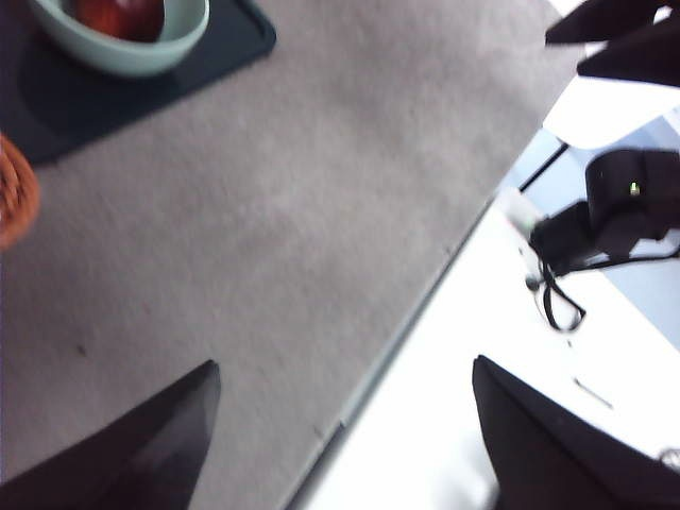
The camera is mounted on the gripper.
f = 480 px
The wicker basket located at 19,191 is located 213 millimeters from the end effector's fingertips.
